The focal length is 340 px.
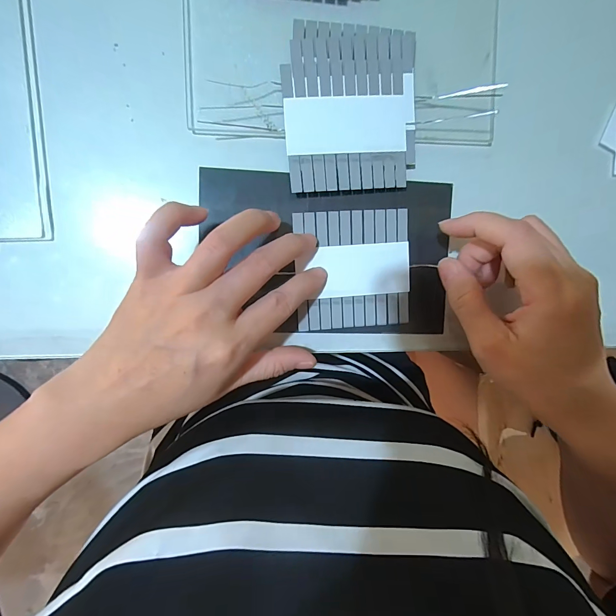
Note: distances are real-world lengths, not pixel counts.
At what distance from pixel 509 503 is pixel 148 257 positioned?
9.85 inches

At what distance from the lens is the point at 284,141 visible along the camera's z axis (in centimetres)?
21.6

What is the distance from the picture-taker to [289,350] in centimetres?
21.9

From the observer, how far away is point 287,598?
0.15 meters

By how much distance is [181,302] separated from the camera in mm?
176

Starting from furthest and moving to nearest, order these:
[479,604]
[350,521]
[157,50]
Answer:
[157,50] → [350,521] → [479,604]

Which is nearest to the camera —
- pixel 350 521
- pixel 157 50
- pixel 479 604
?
pixel 479 604

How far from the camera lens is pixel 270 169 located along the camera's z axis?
0.22 m

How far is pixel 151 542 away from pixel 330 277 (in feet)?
0.58

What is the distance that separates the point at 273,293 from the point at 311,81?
0.14 meters

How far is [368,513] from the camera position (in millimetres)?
188

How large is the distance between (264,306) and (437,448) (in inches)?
5.51

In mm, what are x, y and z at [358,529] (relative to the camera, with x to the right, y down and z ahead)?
(27, 119, 182)

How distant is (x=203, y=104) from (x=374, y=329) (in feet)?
0.60

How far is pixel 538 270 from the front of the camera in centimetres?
17.1

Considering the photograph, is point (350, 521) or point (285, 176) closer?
point (350, 521)

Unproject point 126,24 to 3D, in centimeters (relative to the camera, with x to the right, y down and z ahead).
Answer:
(-11.0, -17.2, 20.5)

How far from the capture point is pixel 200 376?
177mm

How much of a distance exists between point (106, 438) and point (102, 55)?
8.85 inches

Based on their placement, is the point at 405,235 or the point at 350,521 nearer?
the point at 350,521

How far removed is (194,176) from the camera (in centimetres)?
21.9

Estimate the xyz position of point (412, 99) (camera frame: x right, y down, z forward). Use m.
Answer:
(0.069, -0.137, 0.223)

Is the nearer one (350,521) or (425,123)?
(350,521)
